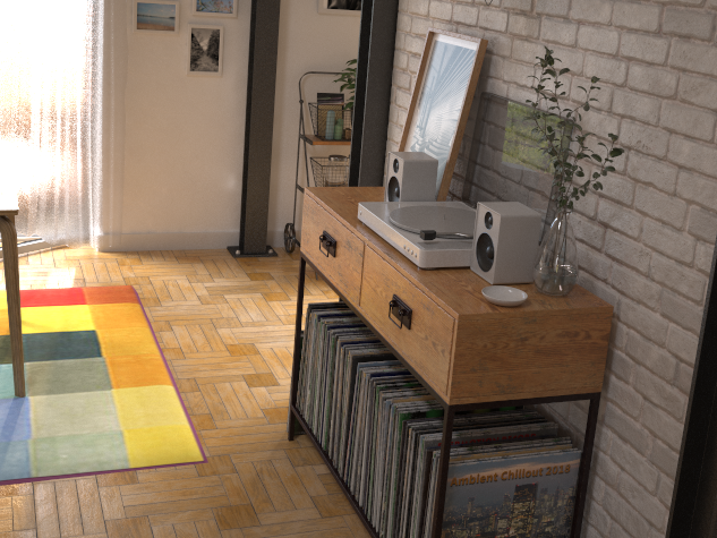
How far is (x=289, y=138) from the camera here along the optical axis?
5931mm

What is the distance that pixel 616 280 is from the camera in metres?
2.53

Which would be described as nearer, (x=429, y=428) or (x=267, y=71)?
(x=429, y=428)

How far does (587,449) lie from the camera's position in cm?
261

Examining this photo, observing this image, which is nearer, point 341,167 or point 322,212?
point 322,212

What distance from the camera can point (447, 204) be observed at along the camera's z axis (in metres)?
3.16

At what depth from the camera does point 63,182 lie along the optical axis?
5.56 meters

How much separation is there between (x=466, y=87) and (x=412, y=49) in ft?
2.00

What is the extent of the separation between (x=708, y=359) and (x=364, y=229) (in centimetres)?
119

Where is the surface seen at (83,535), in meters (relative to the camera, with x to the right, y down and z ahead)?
(-0.83, 0.80, 3.09)

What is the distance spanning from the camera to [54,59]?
5.26 m

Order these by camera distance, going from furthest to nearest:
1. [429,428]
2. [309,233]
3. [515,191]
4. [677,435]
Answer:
1. [309,233]
2. [515,191]
3. [429,428]
4. [677,435]

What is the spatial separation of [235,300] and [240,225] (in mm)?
908

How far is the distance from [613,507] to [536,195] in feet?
2.83

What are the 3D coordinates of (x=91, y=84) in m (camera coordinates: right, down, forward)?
(-1.45, -1.00, 5.39)

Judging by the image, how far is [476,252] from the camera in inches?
105

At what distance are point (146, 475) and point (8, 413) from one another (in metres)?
0.67

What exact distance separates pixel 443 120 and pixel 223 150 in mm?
2773

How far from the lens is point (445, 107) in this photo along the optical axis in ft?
10.7

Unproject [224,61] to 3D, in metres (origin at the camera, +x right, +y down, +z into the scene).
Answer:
(-0.76, -1.18, 5.66)

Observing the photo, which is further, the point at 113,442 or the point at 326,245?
the point at 113,442

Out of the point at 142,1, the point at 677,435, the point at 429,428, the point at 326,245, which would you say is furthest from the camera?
the point at 142,1

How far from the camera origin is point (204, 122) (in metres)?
5.73
